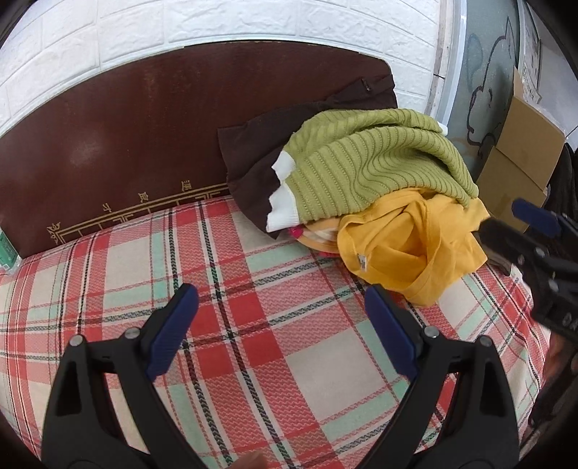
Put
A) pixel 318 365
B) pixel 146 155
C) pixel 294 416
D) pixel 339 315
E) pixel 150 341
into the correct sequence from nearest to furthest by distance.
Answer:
pixel 150 341 → pixel 294 416 → pixel 318 365 → pixel 339 315 → pixel 146 155

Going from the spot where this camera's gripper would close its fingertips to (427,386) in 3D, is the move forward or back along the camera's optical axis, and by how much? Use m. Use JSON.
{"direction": "back", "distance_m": 0.089}

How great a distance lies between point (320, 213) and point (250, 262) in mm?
106

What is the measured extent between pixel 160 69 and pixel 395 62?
0.436 meters

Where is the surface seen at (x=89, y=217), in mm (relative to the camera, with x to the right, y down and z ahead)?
(-330, -21, 278)

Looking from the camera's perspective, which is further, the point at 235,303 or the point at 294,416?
the point at 235,303

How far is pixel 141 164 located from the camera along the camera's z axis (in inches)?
10.74

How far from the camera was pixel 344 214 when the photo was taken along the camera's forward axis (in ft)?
0.732

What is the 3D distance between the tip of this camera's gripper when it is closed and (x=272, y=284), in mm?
118

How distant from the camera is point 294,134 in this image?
0.962 feet

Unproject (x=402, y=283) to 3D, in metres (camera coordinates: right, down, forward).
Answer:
(0.130, 0.058, 0.206)

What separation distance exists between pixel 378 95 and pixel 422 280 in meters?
0.320

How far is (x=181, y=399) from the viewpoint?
0.150 meters

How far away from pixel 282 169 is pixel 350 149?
0.096 metres

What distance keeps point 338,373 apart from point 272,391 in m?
0.066

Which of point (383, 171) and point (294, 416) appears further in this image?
point (383, 171)

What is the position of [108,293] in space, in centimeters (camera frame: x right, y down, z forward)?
(-22.2, 8.4, 21.6)

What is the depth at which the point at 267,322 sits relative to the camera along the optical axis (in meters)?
0.217

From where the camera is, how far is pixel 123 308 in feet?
0.678

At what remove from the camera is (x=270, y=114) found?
0.295m

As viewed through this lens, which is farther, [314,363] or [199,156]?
[199,156]

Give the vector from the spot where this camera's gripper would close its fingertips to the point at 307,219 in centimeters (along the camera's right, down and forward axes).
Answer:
(2.6, -4.4, 8.1)

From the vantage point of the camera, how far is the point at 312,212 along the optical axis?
0.208m

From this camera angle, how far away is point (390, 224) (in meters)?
0.213

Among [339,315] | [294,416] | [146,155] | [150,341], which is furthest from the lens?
[146,155]

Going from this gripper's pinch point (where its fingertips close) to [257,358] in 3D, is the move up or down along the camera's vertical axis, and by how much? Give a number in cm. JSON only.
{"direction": "down", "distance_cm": 9.2}

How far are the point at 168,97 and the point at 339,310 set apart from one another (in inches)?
13.26
